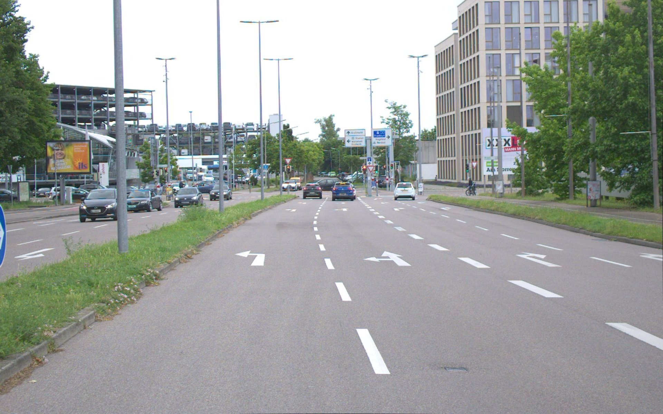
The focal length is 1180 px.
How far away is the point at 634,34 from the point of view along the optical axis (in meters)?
53.0

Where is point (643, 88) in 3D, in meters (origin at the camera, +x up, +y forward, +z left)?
(4.88, 50.96, -13.54)

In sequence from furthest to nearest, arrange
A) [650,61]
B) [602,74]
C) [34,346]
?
[602,74], [650,61], [34,346]

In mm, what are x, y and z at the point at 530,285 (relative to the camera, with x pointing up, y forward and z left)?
(-1263, 18267, -3105)

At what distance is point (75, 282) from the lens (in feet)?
50.6

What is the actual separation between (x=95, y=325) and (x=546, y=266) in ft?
39.8

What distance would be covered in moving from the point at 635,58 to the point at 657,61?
1288 millimetres

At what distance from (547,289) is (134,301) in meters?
6.35

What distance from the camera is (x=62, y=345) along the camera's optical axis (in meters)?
10.5

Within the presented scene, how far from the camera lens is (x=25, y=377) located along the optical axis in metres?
8.97

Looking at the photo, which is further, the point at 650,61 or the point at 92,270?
the point at 650,61

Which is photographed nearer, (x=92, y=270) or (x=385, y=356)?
(x=385, y=356)

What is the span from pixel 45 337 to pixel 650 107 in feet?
148

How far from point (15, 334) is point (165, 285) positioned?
7814mm

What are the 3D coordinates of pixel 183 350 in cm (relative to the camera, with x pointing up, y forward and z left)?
(-133, 1071, 132)

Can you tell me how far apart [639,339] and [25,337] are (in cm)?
607

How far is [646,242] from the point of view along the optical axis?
32045mm

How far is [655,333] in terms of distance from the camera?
487 inches

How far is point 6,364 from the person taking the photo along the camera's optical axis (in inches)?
352

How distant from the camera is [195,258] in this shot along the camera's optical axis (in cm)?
2339

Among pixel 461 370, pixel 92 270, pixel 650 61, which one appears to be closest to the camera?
pixel 461 370

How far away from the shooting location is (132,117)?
874 inches

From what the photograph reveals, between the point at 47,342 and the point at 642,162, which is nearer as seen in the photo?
the point at 47,342
